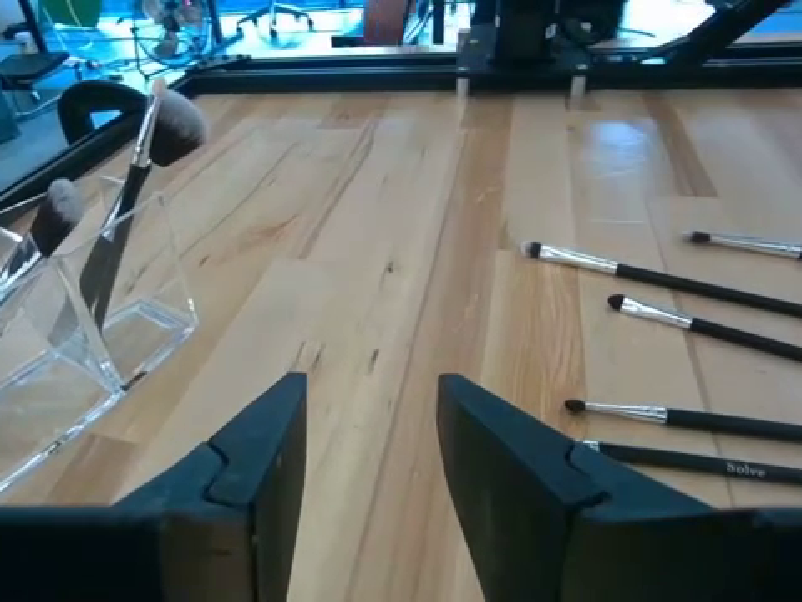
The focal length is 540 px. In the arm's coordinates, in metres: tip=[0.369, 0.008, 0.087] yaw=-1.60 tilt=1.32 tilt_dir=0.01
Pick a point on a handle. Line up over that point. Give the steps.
Handle: at (699, 420)
Where the gripper would land: below the picture
Gap right in the picture ≈ 0.122 m
Gap up in the picture ≈ 0.068 m
Picture right, in the arm's axes = (cos(yaw), sin(yaw)) = (cos(-1.60), sin(-1.60)) = (-0.029, -1.000)
Picture up, in the arm's axes = (-sin(yaw), cos(yaw)) = (1.000, -0.029)
Move = gap right · picture right + gap up · picture up = 0.122 · (-0.029, -1.000) + 0.068 · (1.000, -0.029) = (0.064, -0.124) m
Target = tip + move = (0.369, 0.008) + (0.064, -0.124) = (0.433, -0.116) m
Length of the move = √(0.064² + (-0.124)²) = 0.140 m
Lined up to begin with (within 0.02 m)? 0.140 ≥ 0.02, so no
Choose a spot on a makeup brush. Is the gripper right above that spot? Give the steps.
Makeup brush: at (620, 303)
Where the gripper would land: below the picture
Gap right in the picture ≈ 0.124 m
Gap up in the picture ≈ 0.142 m
Picture right, in the arm's axes = (cos(yaw), sin(yaw)) = (cos(-1.60), sin(-1.60)) = (-0.029, -1.000)
Picture up, in the arm's axes = (-sin(yaw), cos(yaw)) = (1.000, -0.029)
Move = gap right · picture right + gap up · picture up = 0.124 · (-0.029, -1.000) + 0.142 · (1.000, -0.029) = (0.138, -0.128) m
Target = tip + move = (0.369, 0.008) + (0.138, -0.128) = (0.507, -0.120) m
Length of the move = √(0.138² + (-0.128)²) = 0.188 m
Lined up (within 0.02 m)? 0.188 ≥ 0.02, so no
